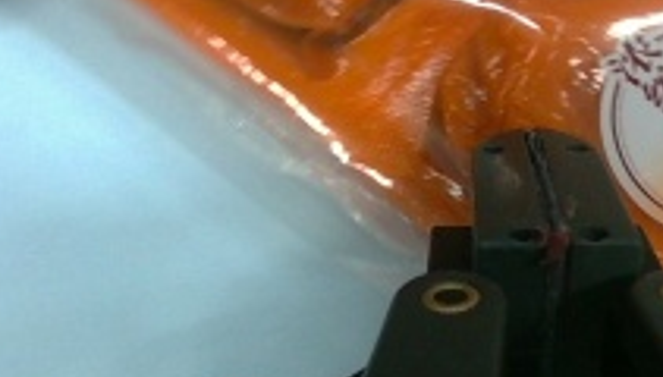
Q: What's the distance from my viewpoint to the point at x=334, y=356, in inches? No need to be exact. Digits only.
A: 4
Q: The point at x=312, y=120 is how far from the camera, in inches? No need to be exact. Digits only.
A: 4
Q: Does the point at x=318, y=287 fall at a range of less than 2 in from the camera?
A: Nope
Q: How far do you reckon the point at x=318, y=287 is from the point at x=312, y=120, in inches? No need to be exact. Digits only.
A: 1
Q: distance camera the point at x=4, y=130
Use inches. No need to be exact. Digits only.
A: 5
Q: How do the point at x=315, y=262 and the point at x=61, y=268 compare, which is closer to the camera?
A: point at x=315, y=262
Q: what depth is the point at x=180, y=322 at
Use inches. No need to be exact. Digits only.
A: 5
